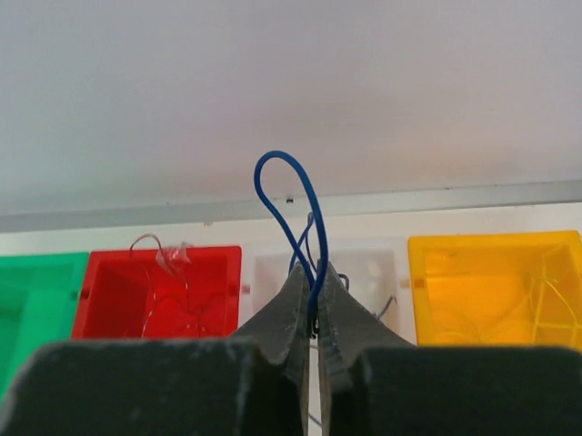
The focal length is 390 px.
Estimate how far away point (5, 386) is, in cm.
33.5
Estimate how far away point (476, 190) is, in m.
0.387
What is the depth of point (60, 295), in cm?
36.8
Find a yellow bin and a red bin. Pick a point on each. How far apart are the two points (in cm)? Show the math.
Yellow bin: at (506, 292), depth ≈ 32.6 cm
Red bin: at (145, 300), depth ≈ 33.7 cm
Difference across the image ≈ 30.6 cm
Depth difference = 33.7 - 32.6 = 1.1 cm
Total distance = sqrt(difference across the image^2 + depth difference^2) = sqrt(30.6^2 + 1.1^2) = 30.6 cm
